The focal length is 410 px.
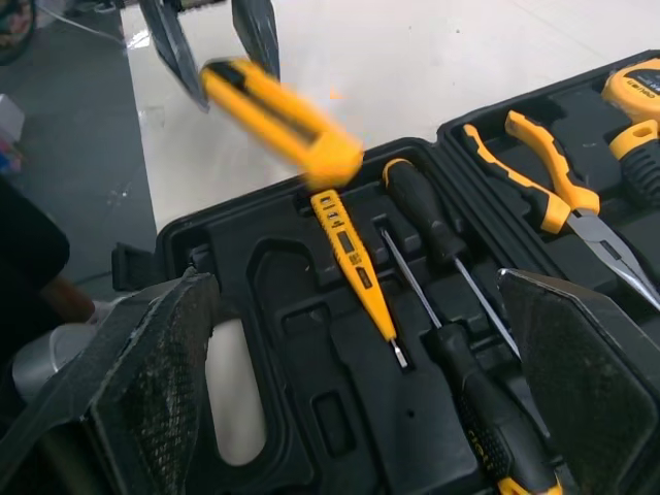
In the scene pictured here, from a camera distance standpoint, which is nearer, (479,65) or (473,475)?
(473,475)

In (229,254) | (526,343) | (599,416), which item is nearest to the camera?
(599,416)

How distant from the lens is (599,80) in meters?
0.287

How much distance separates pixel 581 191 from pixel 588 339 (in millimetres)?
199

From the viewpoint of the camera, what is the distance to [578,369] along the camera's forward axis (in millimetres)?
70

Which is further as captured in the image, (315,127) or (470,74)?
(470,74)

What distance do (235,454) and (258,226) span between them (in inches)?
5.13

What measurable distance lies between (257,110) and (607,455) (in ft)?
0.588

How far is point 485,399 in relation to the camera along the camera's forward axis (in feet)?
0.589

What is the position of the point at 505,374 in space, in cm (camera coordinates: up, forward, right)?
(-5.9, 19.1, 8.3)

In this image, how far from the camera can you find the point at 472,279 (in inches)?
8.60

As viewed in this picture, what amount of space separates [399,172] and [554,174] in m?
0.093

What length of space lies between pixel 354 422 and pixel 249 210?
0.477 feet

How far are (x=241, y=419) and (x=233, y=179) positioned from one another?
18.0 cm

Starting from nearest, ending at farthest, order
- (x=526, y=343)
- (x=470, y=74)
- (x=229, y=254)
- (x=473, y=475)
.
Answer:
(x=526, y=343)
(x=473, y=475)
(x=229, y=254)
(x=470, y=74)

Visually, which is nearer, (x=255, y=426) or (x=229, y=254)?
(x=255, y=426)

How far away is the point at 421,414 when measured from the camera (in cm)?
18.5

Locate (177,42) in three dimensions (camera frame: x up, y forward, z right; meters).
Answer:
(0.101, 0.196, -0.074)

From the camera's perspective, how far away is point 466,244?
0.236 meters

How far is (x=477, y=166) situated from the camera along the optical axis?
0.249 metres

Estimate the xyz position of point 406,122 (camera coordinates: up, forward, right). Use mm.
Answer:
(103, 327, 61)

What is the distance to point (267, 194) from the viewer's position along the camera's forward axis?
26.6 cm

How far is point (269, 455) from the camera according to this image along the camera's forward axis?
0.585 ft
